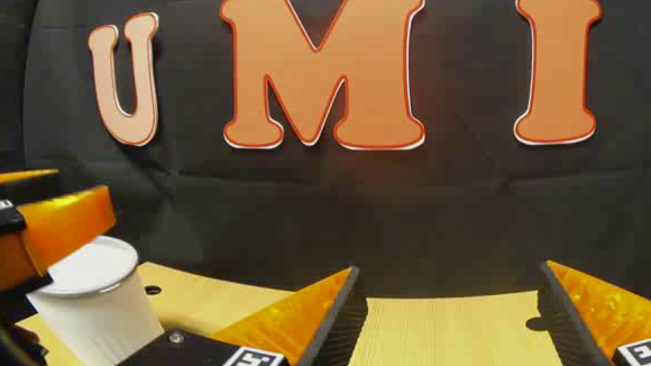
Question: The spot at pixel (x=412, y=309) or the spot at pixel (x=407, y=63): which one is nearer the camera? Tell me briefly.
Answer: The closer one is the spot at pixel (x=407, y=63).

Question: Give the depth of the spot at pixel (x=595, y=78) relative to the camera. Tell me briefly.
Answer: The depth is 405 millimeters.

Question: Tell me the depth offset from the spot at pixel (x=529, y=72) to the spot at pixel (x=276, y=85). Tell me briefly.
Answer: Around 106 millimeters deeper.

